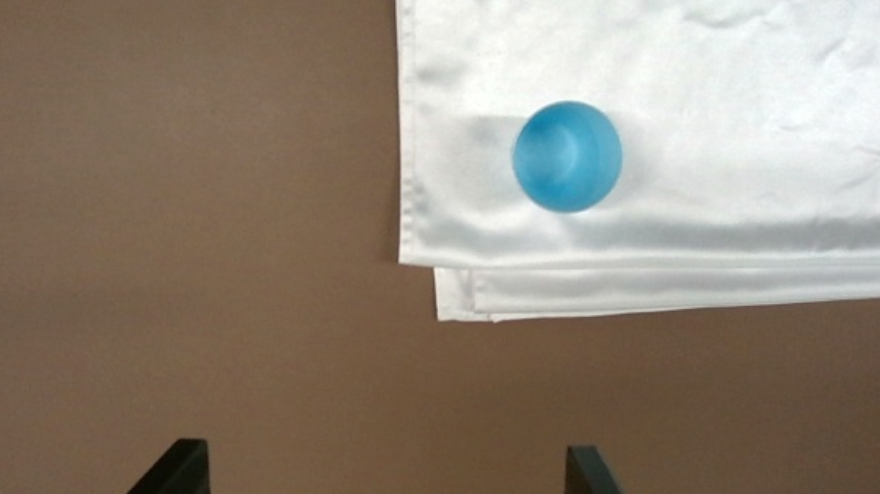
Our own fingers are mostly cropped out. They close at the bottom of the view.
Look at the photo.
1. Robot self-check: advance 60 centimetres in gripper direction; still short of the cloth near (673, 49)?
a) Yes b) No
b)
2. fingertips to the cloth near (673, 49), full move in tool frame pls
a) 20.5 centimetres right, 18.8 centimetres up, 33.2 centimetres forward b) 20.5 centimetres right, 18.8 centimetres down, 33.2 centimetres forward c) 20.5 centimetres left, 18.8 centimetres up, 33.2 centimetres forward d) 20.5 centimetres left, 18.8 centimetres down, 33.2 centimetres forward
a)
